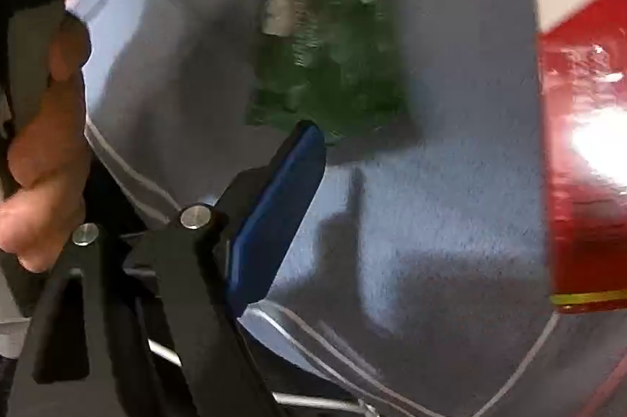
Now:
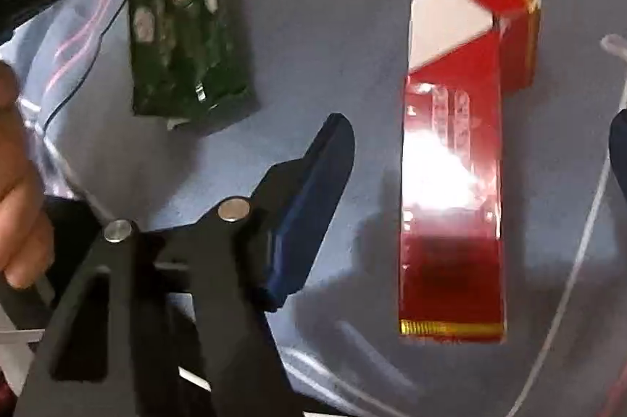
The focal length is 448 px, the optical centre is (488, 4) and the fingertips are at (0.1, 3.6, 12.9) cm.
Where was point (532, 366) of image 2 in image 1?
[522, 359]
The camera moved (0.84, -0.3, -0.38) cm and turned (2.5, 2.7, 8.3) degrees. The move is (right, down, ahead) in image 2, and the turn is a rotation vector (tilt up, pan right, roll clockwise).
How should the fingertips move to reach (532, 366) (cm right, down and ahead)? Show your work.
Match in image 1: (522, 359)
Lens distortion: too large to triangulate
Estimated depth ≈ 11.1 cm
Right of the camera ≈ 1.5 cm
Down from the camera ≈ 12.0 cm
Offset = (right, down, depth) - fingertips = (1.5, 12.0, 11.1) - (0.1, 3.6, 12.9) = (1.4, 8.4, -1.8) cm
If I closed now, would that point be between the fingertips? no
